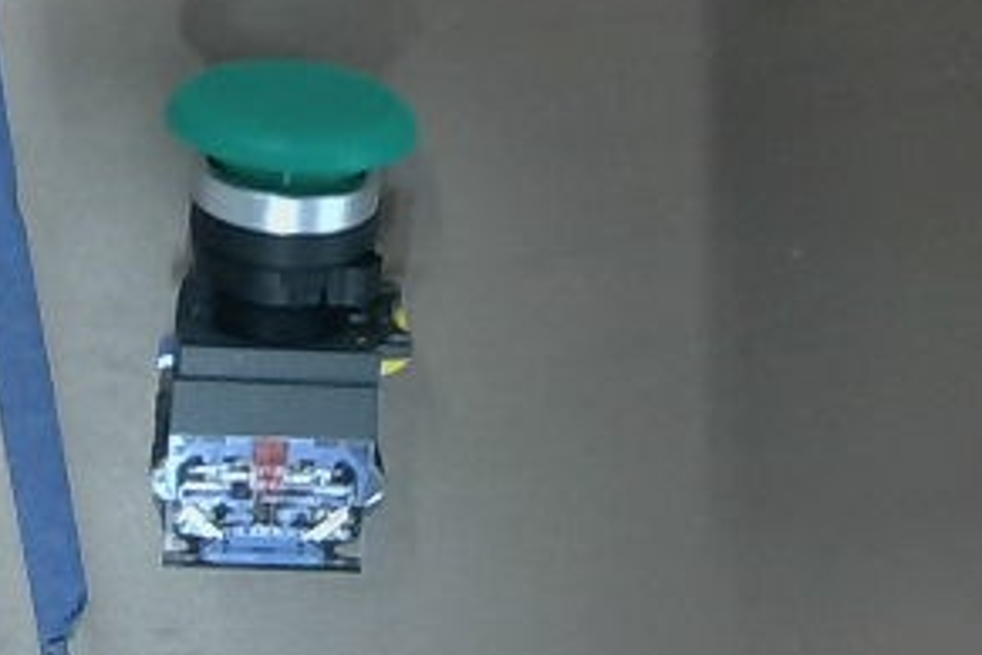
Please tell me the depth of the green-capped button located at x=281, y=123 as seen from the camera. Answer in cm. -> 23.1cm
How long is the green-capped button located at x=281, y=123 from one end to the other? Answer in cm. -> 3.7cm
